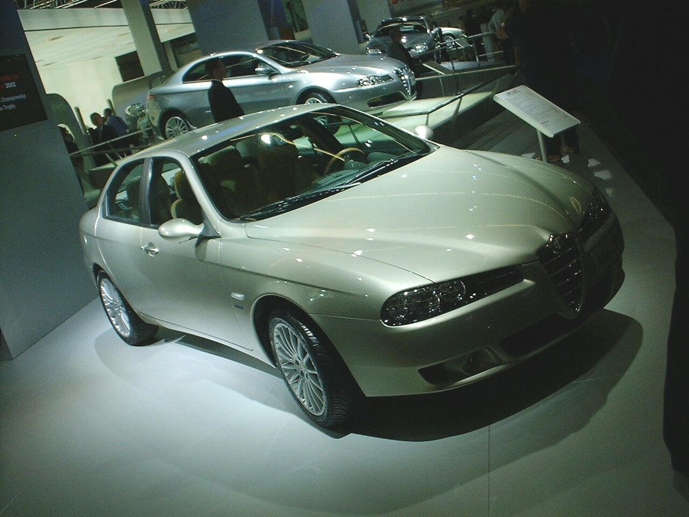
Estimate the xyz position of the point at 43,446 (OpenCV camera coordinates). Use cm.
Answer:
(-175, 110, 419)

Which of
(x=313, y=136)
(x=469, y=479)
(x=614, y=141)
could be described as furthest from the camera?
(x=614, y=141)

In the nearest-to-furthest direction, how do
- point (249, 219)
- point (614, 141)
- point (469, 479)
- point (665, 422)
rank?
point (665, 422) → point (469, 479) → point (249, 219) → point (614, 141)

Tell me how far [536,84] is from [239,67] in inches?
195

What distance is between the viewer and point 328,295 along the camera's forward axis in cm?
299

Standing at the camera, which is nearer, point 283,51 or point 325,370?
point 325,370

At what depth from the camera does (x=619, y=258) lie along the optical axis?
332 centimetres

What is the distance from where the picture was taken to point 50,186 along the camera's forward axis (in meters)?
6.64

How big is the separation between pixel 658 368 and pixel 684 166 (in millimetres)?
1352

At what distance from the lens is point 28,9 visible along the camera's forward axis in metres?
13.4

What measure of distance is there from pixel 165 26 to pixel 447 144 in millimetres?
11063

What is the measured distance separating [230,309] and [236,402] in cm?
62

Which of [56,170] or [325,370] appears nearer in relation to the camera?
[325,370]

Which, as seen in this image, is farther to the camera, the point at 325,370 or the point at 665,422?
the point at 325,370

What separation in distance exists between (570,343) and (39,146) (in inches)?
202

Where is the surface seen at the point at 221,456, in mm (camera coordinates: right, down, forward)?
(-600, 965, 3508)

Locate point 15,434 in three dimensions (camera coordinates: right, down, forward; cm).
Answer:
(-204, 109, 446)

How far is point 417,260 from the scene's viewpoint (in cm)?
288

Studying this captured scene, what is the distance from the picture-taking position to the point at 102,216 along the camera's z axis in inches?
199

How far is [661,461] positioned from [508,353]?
0.67 metres

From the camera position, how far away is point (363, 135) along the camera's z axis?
443 cm

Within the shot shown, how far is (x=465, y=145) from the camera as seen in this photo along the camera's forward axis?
8734 millimetres

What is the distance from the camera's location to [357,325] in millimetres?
2902
